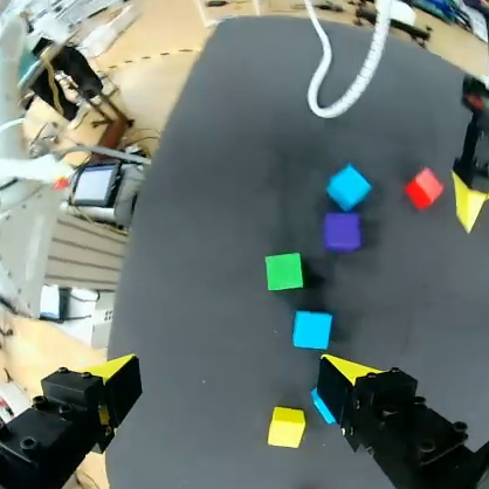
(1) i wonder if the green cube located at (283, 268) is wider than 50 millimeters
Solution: Nope
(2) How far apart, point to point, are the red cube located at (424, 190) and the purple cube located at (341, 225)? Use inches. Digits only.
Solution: 4.4
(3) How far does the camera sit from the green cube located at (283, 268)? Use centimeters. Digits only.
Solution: 21.0
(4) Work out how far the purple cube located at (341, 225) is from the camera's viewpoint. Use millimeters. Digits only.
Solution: 205
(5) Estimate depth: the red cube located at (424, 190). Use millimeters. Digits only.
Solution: 192
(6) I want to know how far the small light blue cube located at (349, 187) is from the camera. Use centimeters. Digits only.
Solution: 20.7
